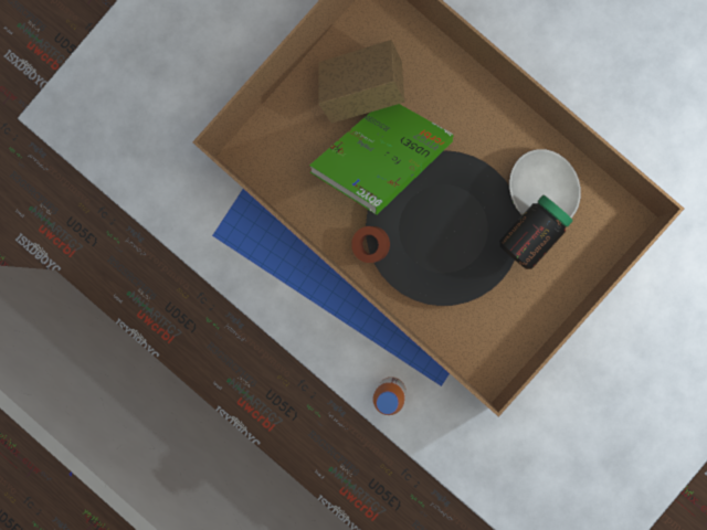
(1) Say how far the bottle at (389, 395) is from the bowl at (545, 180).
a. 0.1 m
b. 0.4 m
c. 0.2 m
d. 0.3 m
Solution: b
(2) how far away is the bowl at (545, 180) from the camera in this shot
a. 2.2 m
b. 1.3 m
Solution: b
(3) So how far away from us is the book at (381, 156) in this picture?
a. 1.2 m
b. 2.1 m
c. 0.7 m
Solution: a
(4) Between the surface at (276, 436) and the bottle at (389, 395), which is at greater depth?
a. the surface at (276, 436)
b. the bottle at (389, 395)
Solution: a
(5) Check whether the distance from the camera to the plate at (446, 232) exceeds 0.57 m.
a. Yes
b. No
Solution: a
